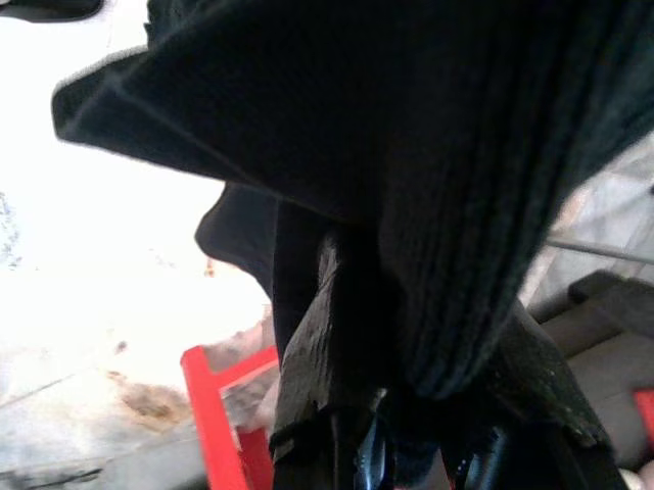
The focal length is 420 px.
Operator: how far is the spot at column 175, row 198 from the spot at column 187, row 340 in real life
Robot: About 356 millimeters
Operator: Find the real distance, not the image one, between the spot at column 128, row 420 and the spot at column 214, row 127.
Robot: About 1141 millimeters
Operator: At what distance from the camera does the spot at column 128, row 420 appear?
Robot: About 997 millimeters
Operator: Distance of the spot at column 178, row 363 from the lens?
Robot: About 951 millimeters
Operator: how far the spot at column 148, row 400 from the spot at column 178, row 363
Robot: About 136 millimeters
